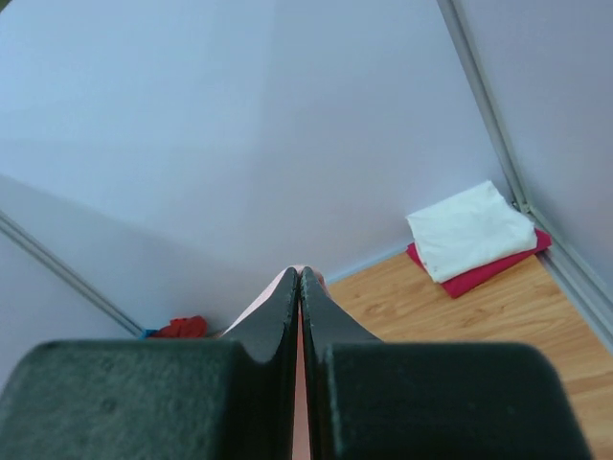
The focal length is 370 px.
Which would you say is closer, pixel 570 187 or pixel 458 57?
pixel 570 187

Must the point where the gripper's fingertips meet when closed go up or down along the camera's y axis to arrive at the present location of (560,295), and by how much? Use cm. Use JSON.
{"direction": "down", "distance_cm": 9.9}

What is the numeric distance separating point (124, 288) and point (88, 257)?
0.145m

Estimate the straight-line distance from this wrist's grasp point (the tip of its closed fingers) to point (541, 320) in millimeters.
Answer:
656

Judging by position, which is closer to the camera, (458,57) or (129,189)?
(458,57)

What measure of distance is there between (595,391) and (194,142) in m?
0.866

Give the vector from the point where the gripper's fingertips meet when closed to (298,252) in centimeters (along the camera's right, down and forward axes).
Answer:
(-1.0, 4.6, 87.8)

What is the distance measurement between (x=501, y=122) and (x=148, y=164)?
803 mm

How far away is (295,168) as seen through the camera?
2.917 ft

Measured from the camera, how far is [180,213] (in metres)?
0.975

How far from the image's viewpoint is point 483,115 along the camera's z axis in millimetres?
790

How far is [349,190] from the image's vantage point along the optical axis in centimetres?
91.6

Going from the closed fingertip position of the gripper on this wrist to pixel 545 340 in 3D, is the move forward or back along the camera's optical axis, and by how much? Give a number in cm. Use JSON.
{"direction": "forward", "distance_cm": 45.6}

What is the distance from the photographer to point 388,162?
0.871 meters

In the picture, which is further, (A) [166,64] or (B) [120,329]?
(B) [120,329]

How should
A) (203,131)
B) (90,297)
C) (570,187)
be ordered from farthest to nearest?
(90,297) → (203,131) → (570,187)

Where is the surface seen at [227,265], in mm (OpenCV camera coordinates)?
(-215, 108, 1068)

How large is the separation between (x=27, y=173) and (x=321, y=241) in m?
0.769

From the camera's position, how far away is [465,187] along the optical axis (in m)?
0.897

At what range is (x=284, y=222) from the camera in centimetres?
97.7

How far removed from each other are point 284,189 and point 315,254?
0.215 m

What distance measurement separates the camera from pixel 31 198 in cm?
96.7

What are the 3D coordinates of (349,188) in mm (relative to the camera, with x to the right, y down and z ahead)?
(115, -98, 912)

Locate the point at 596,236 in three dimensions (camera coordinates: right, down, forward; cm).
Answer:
(45.4, 1.2, 56.5)

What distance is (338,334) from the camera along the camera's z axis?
82 mm

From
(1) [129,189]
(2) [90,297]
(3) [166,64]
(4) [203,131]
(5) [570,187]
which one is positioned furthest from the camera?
(2) [90,297]
